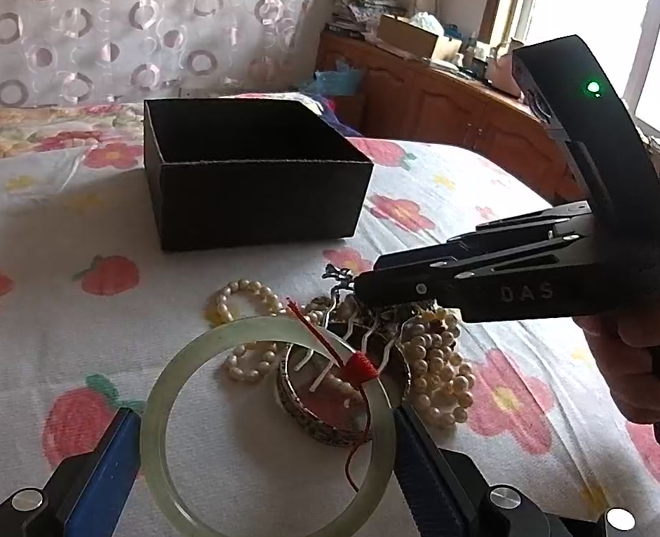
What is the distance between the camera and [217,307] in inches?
8.18

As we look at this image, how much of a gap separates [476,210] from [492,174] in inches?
5.39

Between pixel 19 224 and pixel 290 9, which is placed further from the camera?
pixel 290 9

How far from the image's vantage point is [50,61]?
1.465m

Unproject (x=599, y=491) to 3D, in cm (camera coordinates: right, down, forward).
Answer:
(14.4, 10.8, 16.8)

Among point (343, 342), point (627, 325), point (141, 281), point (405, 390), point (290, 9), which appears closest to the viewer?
point (343, 342)

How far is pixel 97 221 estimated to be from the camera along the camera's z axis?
24.6 centimetres

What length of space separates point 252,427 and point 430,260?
10.8 cm

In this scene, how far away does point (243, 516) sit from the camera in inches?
5.11

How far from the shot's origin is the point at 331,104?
153.5cm

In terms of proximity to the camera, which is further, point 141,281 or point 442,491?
point 141,281

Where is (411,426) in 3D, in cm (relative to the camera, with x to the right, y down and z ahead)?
(2.1, 3.9, 10.3)

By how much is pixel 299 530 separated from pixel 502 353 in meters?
0.157

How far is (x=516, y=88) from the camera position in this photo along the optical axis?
1.552m

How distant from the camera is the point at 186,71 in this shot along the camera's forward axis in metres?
1.878

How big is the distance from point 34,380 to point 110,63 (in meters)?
1.996

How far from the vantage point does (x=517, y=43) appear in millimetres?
1462

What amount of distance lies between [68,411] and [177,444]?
4.8 centimetres

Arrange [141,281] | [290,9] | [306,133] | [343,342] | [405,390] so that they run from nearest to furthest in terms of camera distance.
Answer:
[343,342]
[405,390]
[141,281]
[306,133]
[290,9]

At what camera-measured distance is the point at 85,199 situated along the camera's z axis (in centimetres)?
26.2

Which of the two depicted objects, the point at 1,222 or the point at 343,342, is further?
the point at 1,222

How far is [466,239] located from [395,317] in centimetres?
6.0

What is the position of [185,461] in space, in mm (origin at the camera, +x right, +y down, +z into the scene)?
(-52, 71, 141)
